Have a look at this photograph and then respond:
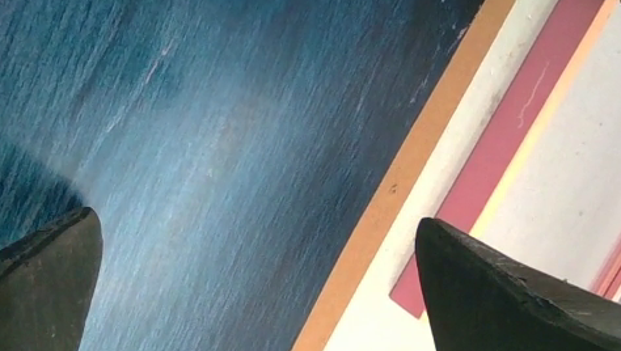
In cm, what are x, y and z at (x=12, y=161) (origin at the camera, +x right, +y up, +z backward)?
(-7.0, 0.3, -12.7)

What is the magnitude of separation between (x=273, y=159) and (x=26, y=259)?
0.310 feet

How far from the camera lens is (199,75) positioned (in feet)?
0.51

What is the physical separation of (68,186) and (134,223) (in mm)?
25

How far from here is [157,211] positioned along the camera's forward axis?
163 millimetres

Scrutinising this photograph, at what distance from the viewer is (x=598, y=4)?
0.30m

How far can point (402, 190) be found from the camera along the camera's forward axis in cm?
25.7

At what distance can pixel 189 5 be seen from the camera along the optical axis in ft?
0.47

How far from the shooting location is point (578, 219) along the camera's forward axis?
1.575 ft

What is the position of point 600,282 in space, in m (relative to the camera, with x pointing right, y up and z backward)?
(0.309, -0.114, -0.635)

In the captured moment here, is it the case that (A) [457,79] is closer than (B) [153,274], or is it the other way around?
(B) [153,274]

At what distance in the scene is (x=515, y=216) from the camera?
1.244ft

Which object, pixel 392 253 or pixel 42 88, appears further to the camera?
pixel 392 253

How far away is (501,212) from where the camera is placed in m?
0.36

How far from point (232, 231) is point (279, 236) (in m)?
0.02

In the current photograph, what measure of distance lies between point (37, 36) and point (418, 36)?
0.14 metres

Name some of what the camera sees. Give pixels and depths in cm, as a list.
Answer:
- cardboard (406, 176): 25.4 cm

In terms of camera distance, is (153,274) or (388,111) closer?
(153,274)
